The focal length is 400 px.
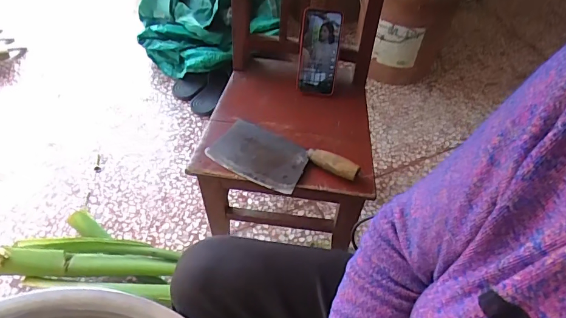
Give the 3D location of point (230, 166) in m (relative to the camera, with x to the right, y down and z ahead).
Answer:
(-0.094, 0.014, 0.717)

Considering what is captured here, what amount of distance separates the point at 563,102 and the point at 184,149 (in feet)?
3.29

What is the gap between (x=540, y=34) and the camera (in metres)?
1.40

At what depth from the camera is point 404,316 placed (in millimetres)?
325

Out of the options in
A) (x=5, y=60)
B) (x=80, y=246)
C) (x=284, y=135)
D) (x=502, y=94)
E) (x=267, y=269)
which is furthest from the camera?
(x=502, y=94)

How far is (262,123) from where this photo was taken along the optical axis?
76.2cm

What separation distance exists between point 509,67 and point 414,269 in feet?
4.30

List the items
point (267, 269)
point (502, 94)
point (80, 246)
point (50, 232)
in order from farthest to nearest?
point (502, 94) > point (50, 232) > point (80, 246) > point (267, 269)

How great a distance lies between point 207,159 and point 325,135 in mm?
229

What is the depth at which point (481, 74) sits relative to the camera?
1.35m

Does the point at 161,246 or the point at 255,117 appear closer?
the point at 255,117

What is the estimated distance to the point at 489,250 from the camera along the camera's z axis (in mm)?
240

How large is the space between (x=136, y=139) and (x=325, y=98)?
0.57 m

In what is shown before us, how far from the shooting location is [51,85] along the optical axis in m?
1.24

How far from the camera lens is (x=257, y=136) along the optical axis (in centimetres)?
73.7

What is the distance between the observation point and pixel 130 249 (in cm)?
88.7

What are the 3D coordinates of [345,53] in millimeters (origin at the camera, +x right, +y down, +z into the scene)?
(124, -207, 791)

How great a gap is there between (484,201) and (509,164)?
30 millimetres

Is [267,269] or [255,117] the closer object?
[267,269]

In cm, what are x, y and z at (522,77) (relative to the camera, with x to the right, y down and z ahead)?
(83.6, -28.5, 140.4)

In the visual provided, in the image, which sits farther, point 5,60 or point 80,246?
point 5,60

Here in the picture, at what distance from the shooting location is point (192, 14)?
107.9 cm

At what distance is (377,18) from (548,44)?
0.92 metres
